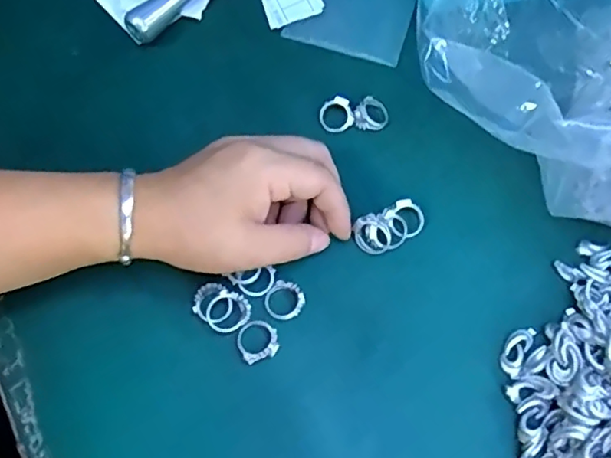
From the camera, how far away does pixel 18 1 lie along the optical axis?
0.411 m

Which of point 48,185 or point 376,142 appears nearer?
point 48,185

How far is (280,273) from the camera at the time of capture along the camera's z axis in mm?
346

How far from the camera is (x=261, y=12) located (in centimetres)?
40.7

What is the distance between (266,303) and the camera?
34.5 cm

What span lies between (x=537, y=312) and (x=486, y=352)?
0.129 ft

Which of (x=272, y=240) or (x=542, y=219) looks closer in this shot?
(x=272, y=240)

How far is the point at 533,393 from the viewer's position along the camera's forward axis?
0.324m

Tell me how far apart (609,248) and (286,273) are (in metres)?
0.190

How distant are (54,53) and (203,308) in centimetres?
21.5

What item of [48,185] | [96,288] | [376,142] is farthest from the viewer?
[376,142]

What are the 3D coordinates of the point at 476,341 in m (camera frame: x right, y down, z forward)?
(0.096, 0.063, 0.338)

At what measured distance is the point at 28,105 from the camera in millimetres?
423

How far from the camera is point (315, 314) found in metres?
0.339

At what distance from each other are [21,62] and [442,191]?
0.299 metres

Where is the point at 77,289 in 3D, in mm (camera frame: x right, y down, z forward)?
(-130, 34, 343)

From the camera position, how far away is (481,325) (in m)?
0.341

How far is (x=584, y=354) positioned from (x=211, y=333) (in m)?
0.203

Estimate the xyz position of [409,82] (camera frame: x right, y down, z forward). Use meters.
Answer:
(0.068, -0.096, 0.393)

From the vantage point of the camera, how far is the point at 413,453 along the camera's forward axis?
0.315 meters

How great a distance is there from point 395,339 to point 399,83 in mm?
167

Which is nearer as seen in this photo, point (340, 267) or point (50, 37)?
point (340, 267)

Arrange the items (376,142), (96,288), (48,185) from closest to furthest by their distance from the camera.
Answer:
(48,185), (96,288), (376,142)
